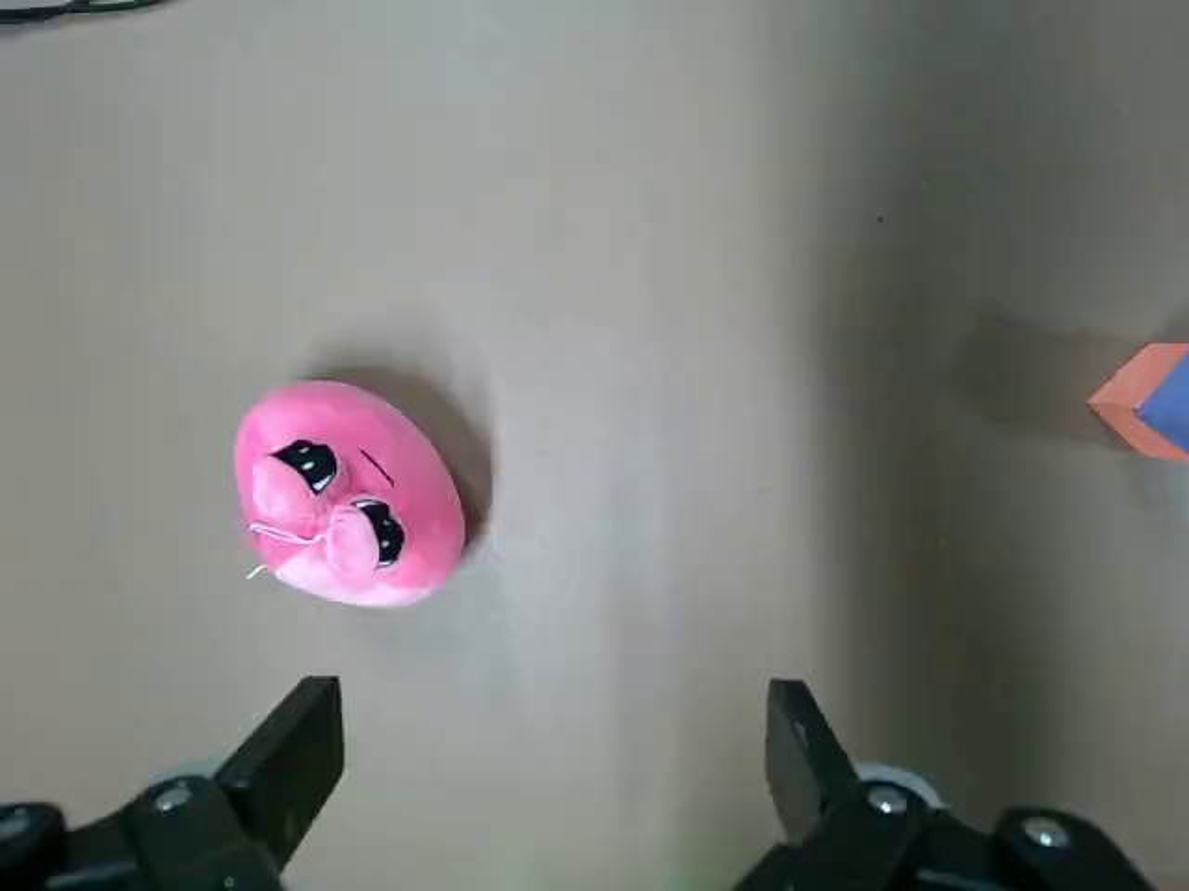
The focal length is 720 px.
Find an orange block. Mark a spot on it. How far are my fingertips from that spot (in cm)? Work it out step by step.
Where the fingertips would meet: pixel (559, 689), depth ≈ 15.6 cm
Orange block: pixel (1128, 392), depth ≈ 52.1 cm
Forward = object depth - fingertip depth = 52.1 - 15.6 = 36.5 cm
Right of the fingertips ≈ 39.6 cm
Down from the fingertips ≈ -9.7 cm
Straight-line distance = √(forward² + right² + down²) = √(36.5² + 39.6² + (-9.7)²) = 54.7 cm
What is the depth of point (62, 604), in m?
0.679
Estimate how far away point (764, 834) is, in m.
0.646
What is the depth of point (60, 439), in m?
0.652
